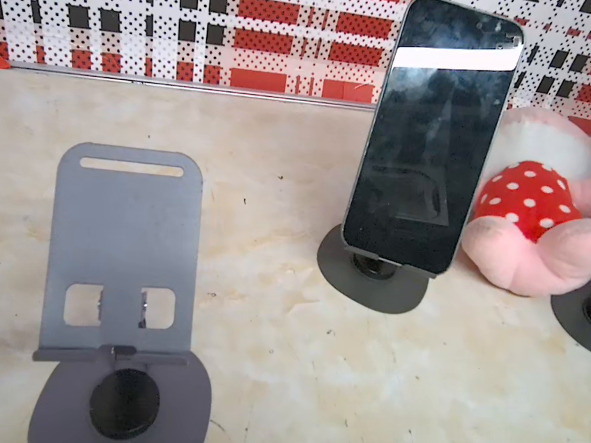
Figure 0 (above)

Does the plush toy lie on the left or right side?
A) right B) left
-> A
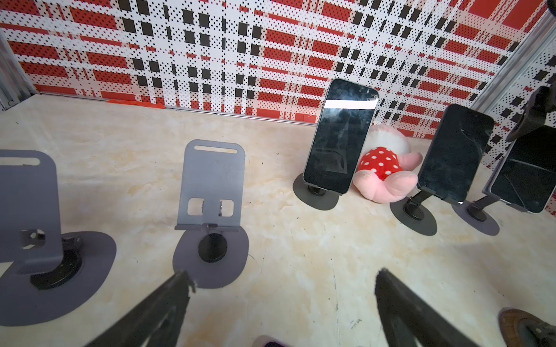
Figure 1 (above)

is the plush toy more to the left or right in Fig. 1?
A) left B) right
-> B
